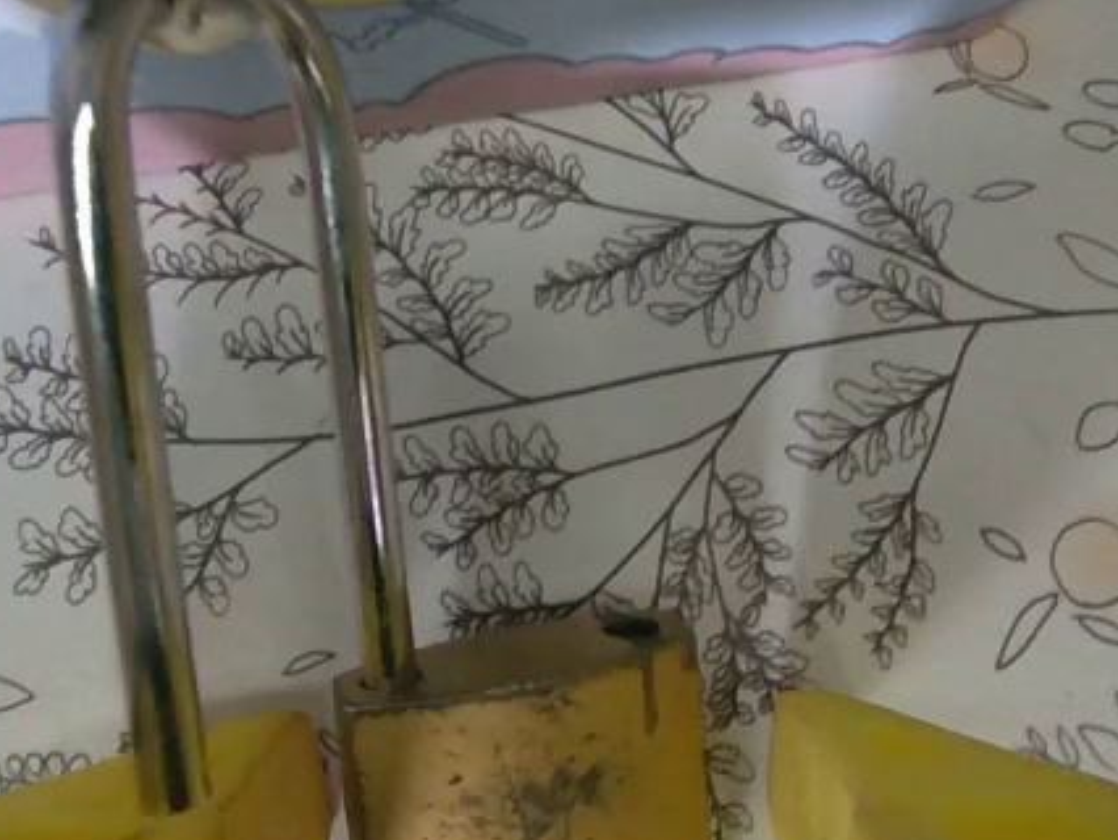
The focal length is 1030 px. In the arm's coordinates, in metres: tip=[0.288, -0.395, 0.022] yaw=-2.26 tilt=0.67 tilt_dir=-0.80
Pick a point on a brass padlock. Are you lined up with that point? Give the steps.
Brass padlock: at (526, 809)
Where the gripper would land if lowered straight down: (540, 751)
Offset right in the image ≈ -0.002 m
Offset up in the image ≈ -0.003 m
Image right, in the arm's axes = (cos(yaw), sin(yaw)) = (cos(-2.26), sin(-2.26)) = (-0.636, -0.772)
Image up, in the arm's axes = (-sin(yaw), cos(yaw)) = (0.772, -0.636)
Move = offset right · image right + offset up · image up = -0.002 · (-0.636, -0.772) + (-0.003) · (0.772, -0.636) = (-0.001, 0.003) m
New position = tip + move = (0.288, -0.395) + (-0.001, 0.003) = (0.287, -0.392) m
Length of the move = √((-0.001)² + 0.003²) = 0.003 m
Lined up (within 0.02 m)? 0.003 < 0.02, so yes
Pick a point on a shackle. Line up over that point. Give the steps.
Shackle: at (124, 402)
Where the gripper would land if lowered straight down: (540, 751)
Offset right in the image ≈ -0.028 m
Offset up in the image ≈ 0.025 m
Image right, in the arm's axes = (cos(yaw), sin(yaw)) = (cos(-2.26), sin(-2.26)) = (-0.636, -0.772)
Image up, in the arm's axes = (-sin(yaw), cos(yaw)) = (0.772, -0.636)
Move = offset right · image right + offset up · image up = -0.028 · (-0.636, -0.772) + 0.025 · (0.772, -0.636) = (0.037, 0.006) m
New position = tip + move = (0.288, -0.395) + (0.037, 0.006) = (0.325, -0.389) m
Length of the move = √(0.037² + 0.006²) = 0.037 m
Lined up already (within 0.02 m)? 0.037 ≥ 0.02, so no
